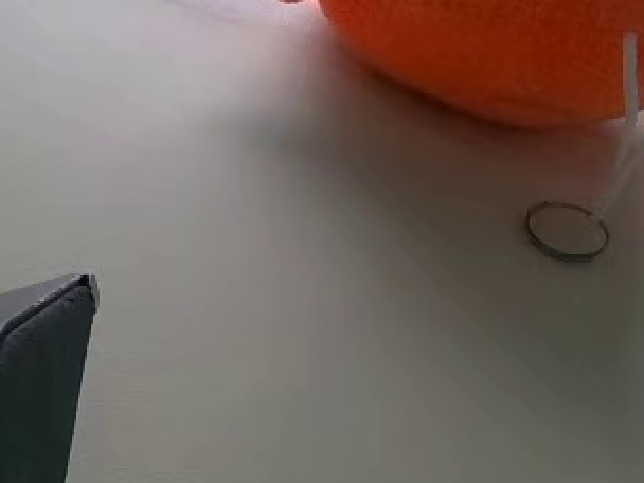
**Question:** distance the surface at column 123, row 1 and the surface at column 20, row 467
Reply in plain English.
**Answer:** The straight-line distance between the surface at column 123, row 1 and the surface at column 20, row 467 is 18.6 centimetres.

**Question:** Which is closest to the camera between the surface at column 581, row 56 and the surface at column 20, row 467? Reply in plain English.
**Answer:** Between the surface at column 581, row 56 and the surface at column 20, row 467, the one that comes first in depth is the surface at column 20, row 467.

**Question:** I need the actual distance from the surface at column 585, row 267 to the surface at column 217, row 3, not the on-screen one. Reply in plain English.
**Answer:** The distance from the surface at column 585, row 267 to the surface at column 217, row 3 is 13.1 centimetres.

